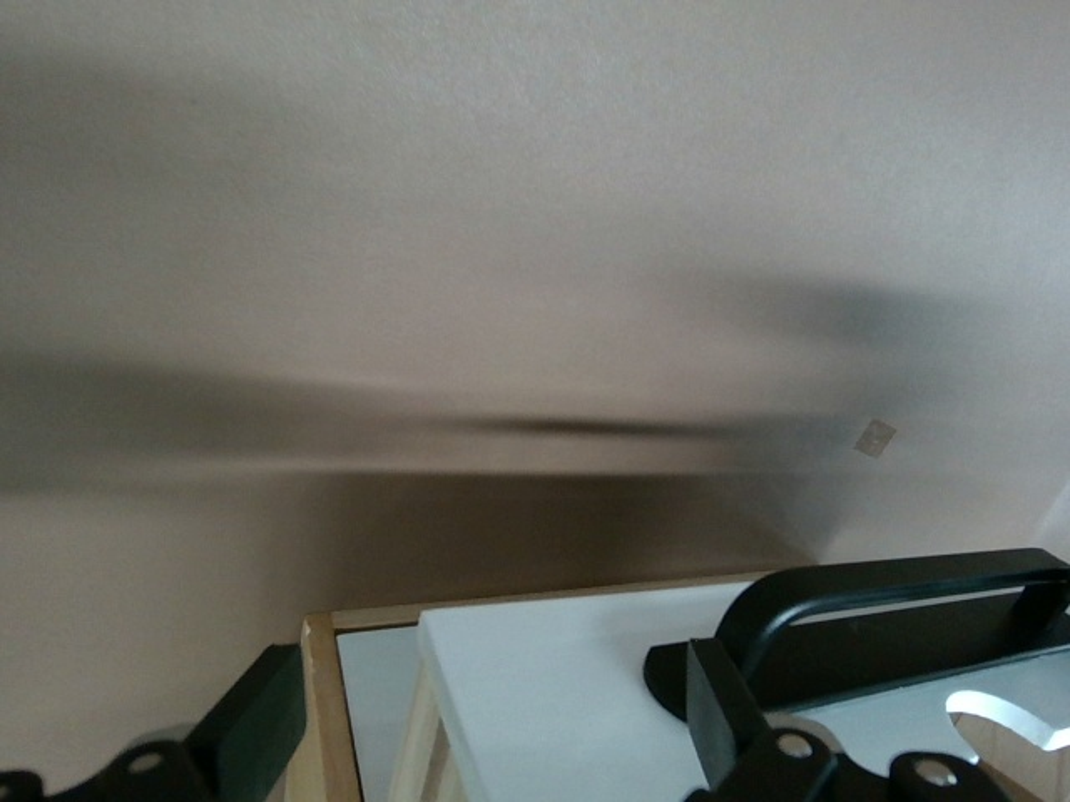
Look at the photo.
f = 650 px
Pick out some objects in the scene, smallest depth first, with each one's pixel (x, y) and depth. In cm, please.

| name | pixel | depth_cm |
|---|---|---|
| white wooden furniture | [542, 697] | 16.9 |
| black handle | [748, 630] | 17.2 |

